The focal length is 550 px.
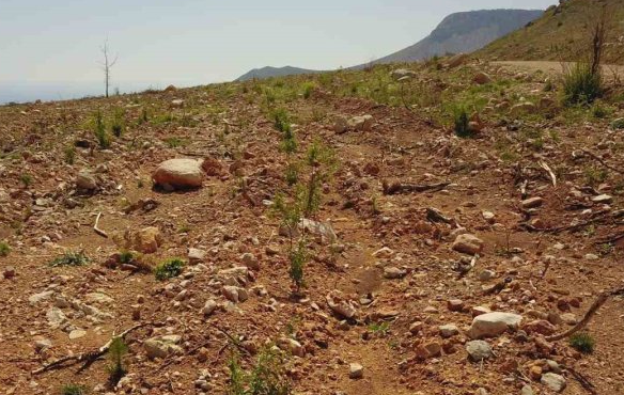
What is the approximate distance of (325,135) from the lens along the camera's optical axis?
12.6 meters

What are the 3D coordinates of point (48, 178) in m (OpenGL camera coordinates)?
(-4.77, 0.34, -9.76)

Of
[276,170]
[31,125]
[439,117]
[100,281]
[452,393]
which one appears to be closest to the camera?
[452,393]

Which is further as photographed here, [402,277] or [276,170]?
[276,170]

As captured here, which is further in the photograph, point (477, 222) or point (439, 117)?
point (439, 117)

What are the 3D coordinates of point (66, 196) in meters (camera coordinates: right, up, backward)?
(-4.12, 0.01, -9.07)

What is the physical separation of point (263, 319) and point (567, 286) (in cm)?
334

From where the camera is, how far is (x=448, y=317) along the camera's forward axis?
5.76 meters

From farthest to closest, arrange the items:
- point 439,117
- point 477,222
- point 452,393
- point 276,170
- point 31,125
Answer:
point 31,125, point 439,117, point 276,170, point 477,222, point 452,393

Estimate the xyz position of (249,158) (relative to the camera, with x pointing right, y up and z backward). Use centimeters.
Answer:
(-125, 76, -1093)

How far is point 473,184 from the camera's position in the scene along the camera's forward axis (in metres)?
9.25

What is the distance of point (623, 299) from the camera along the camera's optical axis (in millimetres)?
5865

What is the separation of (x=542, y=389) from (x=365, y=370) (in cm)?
154

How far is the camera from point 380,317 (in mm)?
6113

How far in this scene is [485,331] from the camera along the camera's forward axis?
5.31 metres

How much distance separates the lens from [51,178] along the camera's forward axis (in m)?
9.79

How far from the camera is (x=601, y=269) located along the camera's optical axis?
6481 mm

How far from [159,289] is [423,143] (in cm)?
686

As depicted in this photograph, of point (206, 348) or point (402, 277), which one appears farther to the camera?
point (402, 277)

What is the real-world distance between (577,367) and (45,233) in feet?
22.4

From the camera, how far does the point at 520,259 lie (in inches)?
270

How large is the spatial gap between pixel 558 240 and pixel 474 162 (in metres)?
2.86

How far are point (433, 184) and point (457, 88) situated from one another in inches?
263
